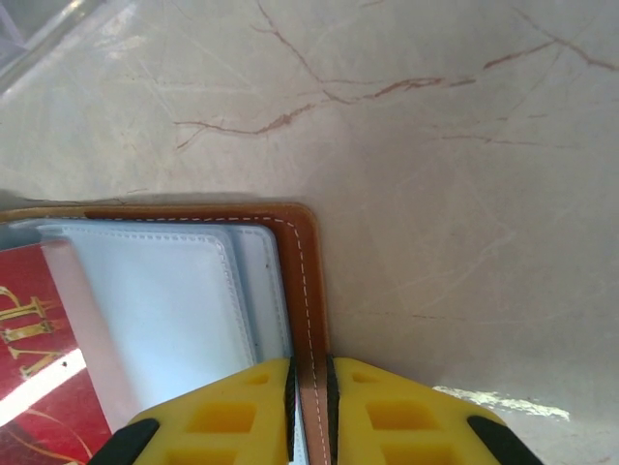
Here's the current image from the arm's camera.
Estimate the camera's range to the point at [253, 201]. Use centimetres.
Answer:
8.2 centimetres.
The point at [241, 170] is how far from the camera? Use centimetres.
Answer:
8.0 centimetres.
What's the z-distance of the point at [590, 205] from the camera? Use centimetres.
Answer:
6.5 centimetres.
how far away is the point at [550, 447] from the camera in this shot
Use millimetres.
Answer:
89 millimetres.
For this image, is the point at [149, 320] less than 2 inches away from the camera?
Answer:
No.
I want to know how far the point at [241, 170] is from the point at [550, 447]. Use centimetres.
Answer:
9.6 centimetres.
